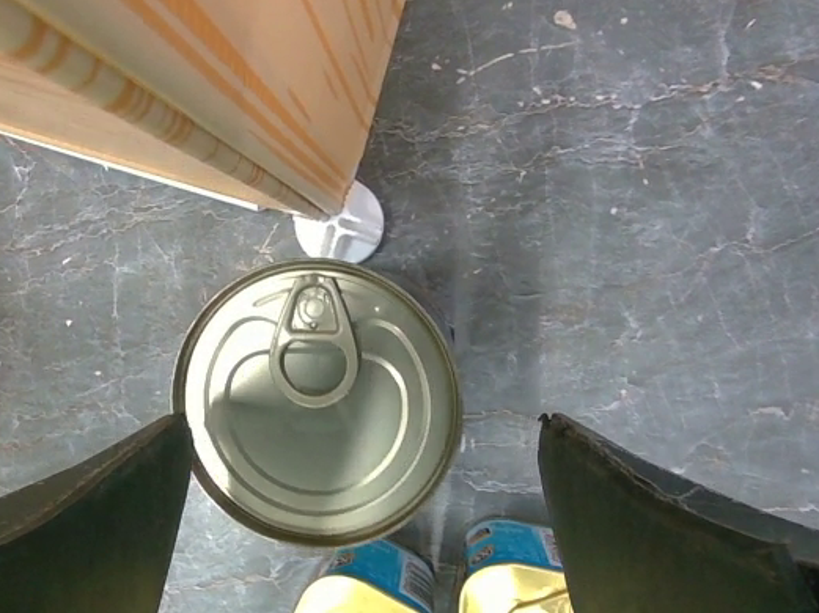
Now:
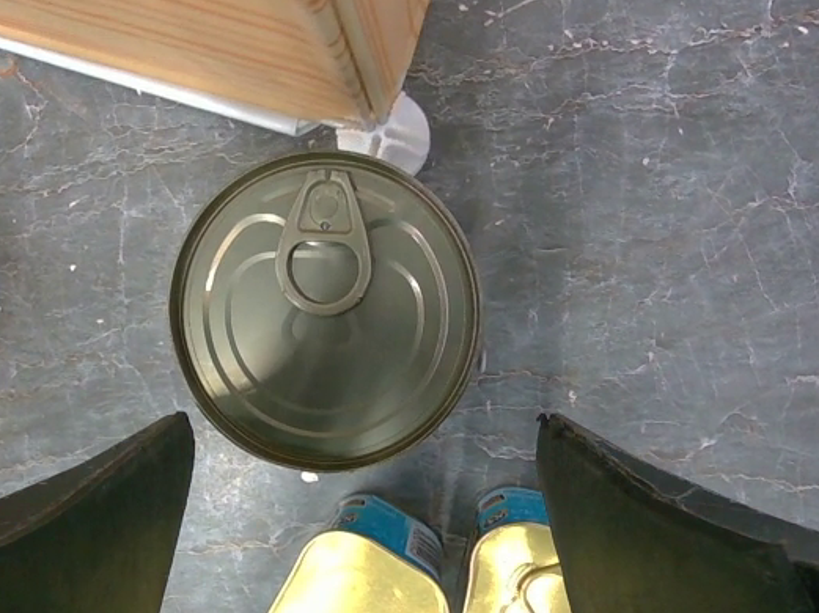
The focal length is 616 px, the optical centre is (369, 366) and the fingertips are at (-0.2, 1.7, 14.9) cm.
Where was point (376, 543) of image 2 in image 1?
[371, 585]
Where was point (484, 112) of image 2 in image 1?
[460, 166]
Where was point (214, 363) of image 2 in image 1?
[215, 447]
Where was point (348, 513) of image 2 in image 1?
[344, 553]
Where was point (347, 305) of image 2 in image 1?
[337, 397]
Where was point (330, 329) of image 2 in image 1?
[323, 420]
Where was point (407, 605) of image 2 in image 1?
out of view
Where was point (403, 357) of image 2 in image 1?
[391, 441]
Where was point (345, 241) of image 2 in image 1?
[332, 340]
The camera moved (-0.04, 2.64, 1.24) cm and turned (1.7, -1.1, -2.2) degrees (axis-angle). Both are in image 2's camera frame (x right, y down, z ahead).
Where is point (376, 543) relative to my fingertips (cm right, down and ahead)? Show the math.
In image 1: (371, 585)
Lens distortion: small
Corrected for the turn = (371, 585) rotated by (-1.7, 1.1, 2.2) degrees = (374, 606)
Shift in y = 606 − 543 = 63 px
Pixels from centre = 606 − 366 = 240 px
Depth = (focal length × move down − pixels from centre × move ahead) ÷ shift = (616 × 2.64 − 240 × 1.24) ÷ 63 = (1626.24 − 297.6) ÷ 63 = 1328.64 ÷ 63 = 21.1 cm
Right of the camera = (x − centre x) × depth ÷ focal length = (376 − 369) × 21.1 ÷ 616 = 0.2 cm
Down from the camera = (y − centre y) × depth ÷ focal length = (543 − 366) × 21.1 ÷ 616 = 6.1 cm
Offset = (right, down, depth) − fingertips = (0.2, 6.1, 21.1) − (-0.2, 1.7, 14.9) = (0.4, 4.4, 6.2) cm
Would the fingertips close on that exact spot? no
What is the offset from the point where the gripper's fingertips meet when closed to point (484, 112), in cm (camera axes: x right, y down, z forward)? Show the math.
In image 1: (460, 166)
Lens distortion: small
Corrected for the turn = (460, 166) rotated by (-1.7, 1.1, 2.2) degrees = (478, 189)
Shift in y = 189 − 112 = 77 px
Pixels from centre = 189 − 366 = -177 px
Depth = (focal length × move down − pixels from centre × move ahead) ÷ shift = (616 × 2.64 − (-177) × 1.24) ÷ 77 = (1626.24 − (-219.48)) ÷ 77 = 1845.72 ÷ 77 = 24.0 cm
Right of the camera ≈ 4.6 cm
Down from the camera ≈ -10.0 cm
Offset = (right, down, depth) − fingertips = (4.6, -10.0, 24.0) − (-0.2, 1.7, 14.9) = (4.8, -11.7, 9.1) cm
Would the fingertips close on that exact spot? no
